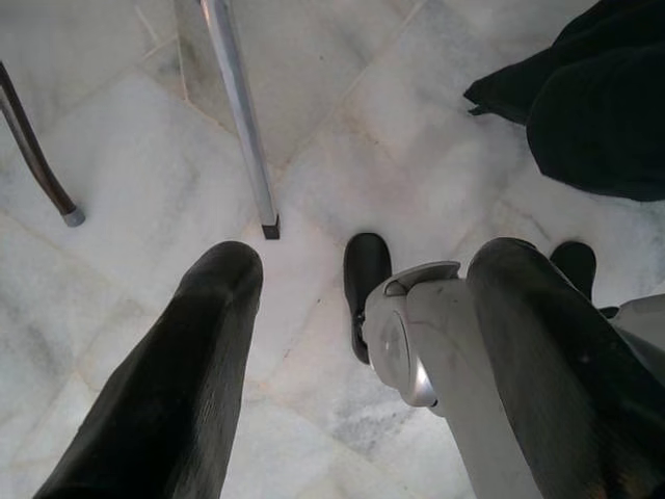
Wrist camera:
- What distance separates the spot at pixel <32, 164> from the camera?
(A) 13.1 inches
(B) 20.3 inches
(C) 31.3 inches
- B
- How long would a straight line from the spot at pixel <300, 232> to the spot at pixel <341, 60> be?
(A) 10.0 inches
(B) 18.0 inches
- A
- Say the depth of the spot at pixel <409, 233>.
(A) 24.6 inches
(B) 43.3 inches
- A
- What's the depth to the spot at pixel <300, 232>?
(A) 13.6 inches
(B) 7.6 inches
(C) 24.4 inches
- C
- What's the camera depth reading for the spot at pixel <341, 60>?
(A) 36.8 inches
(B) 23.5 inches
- B
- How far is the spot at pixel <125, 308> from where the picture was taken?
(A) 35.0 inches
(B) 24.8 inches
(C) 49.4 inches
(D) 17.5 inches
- B
